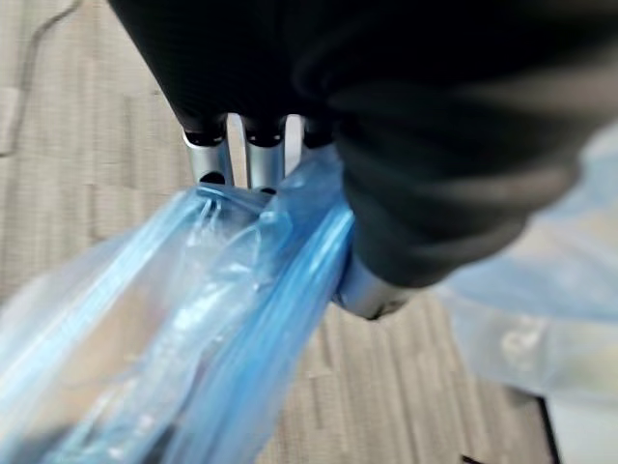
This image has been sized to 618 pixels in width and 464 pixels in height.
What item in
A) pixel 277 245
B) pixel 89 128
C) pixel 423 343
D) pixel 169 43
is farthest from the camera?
pixel 423 343

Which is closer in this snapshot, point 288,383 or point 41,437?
point 41,437

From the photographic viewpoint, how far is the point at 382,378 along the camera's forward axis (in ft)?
2.86

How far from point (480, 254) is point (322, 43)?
0.175 ft

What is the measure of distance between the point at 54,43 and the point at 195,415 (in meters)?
0.80

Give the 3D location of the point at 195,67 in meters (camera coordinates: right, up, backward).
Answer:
(-0.026, 0.040, -0.066)

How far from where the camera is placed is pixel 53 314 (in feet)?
0.27

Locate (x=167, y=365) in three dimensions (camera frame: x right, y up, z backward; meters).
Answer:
(-0.036, -0.029, -0.074)

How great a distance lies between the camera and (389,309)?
0.10 m

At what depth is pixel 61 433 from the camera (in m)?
0.07

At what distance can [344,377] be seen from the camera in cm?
78.7

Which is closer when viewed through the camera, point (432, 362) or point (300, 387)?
point (300, 387)

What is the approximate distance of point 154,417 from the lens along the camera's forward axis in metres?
0.07

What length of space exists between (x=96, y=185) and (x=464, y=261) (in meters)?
0.65

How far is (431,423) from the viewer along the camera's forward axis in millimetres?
957

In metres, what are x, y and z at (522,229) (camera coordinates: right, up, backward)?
(0.051, 0.005, -0.074)

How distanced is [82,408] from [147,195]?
1.974 feet

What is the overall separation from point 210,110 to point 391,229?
69 millimetres

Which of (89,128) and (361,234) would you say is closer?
(361,234)

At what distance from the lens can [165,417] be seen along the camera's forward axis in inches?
2.72

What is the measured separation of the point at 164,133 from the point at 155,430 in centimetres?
69.3

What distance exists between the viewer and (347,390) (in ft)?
2.58

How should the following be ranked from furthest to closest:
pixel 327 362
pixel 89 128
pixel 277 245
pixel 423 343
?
pixel 423 343
pixel 327 362
pixel 89 128
pixel 277 245
